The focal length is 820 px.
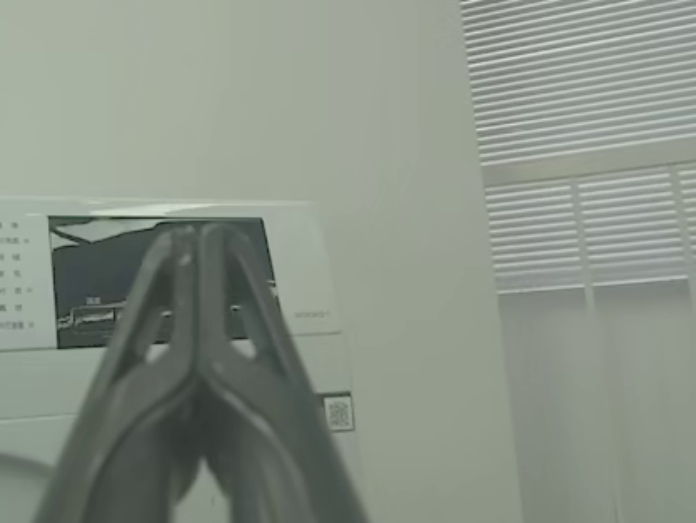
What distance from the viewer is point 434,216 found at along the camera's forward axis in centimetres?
140.2

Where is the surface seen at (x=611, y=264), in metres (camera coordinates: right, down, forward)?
(0.686, 0.004, 2.305)

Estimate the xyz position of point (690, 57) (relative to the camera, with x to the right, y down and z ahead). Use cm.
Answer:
(91.7, -55.6, 234.2)

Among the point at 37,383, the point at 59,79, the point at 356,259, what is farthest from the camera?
the point at 356,259

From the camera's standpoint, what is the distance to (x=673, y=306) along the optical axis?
2234mm

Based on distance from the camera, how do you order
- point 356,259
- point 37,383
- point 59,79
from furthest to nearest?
point 356,259, point 59,79, point 37,383

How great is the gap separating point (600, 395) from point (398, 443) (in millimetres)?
1017

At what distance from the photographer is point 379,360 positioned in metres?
1.29

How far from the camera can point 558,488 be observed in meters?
2.06

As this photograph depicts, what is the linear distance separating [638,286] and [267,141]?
1355 mm

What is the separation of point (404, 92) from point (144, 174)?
499 mm

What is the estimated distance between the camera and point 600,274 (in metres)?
2.30

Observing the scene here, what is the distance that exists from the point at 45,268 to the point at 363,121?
91.6 cm

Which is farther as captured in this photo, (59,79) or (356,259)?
(356,259)

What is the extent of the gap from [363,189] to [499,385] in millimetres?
390

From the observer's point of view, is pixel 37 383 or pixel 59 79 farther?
pixel 59 79

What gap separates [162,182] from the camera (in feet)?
3.75

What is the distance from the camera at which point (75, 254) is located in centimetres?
50.3

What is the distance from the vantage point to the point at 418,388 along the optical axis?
52.09 inches

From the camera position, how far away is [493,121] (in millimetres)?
2337

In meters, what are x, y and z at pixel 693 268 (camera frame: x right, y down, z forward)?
(0.873, 0.012, 2.260)

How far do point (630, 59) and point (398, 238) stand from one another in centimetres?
133.6
